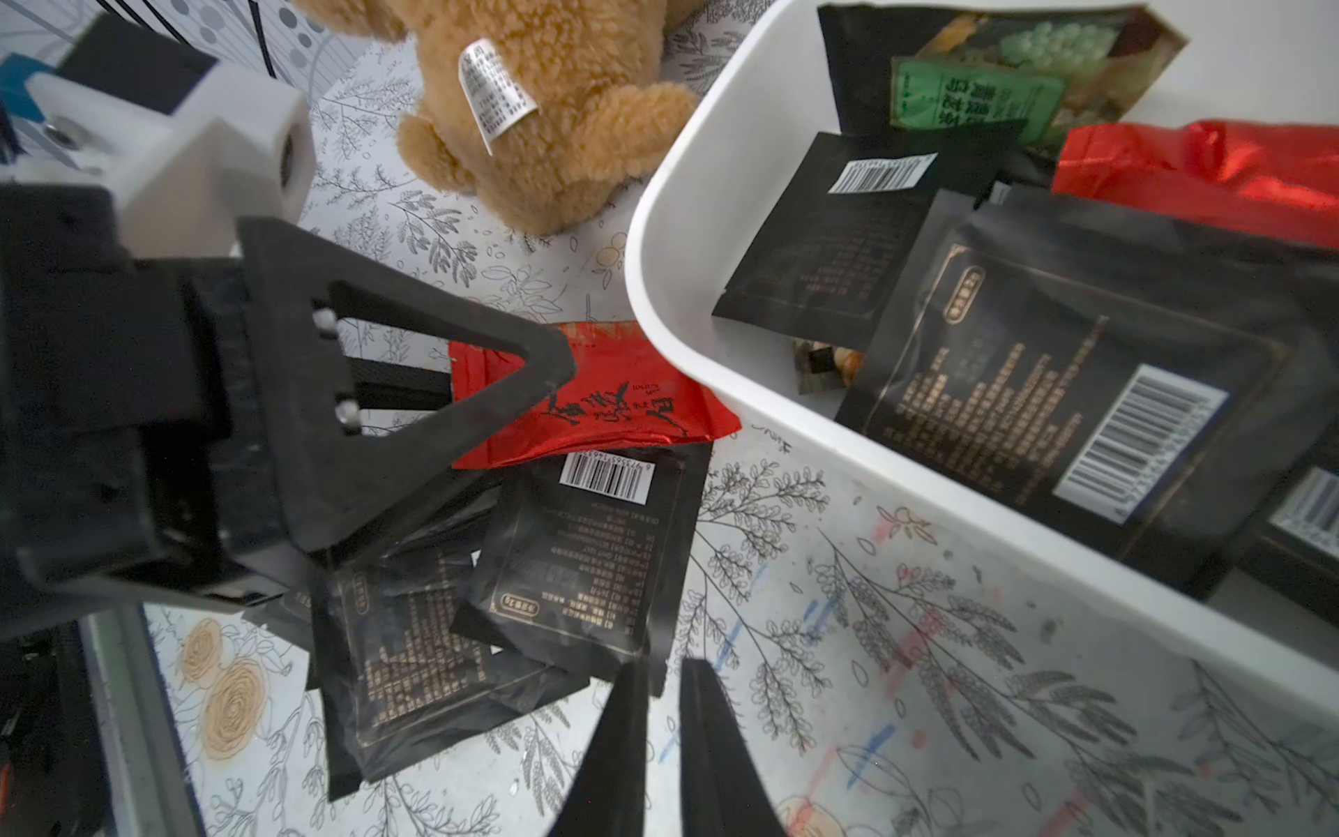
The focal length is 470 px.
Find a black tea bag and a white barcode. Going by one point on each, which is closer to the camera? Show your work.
Black tea bag: at (583, 559), depth ≈ 17.5 cm
White barcode: at (1164, 408), depth ≈ 11.1 cm
Compare the depths: 11.1 < 17.5
Answer: white barcode
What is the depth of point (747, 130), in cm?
17.5
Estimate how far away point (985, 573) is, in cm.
14.5
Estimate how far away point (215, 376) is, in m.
0.094
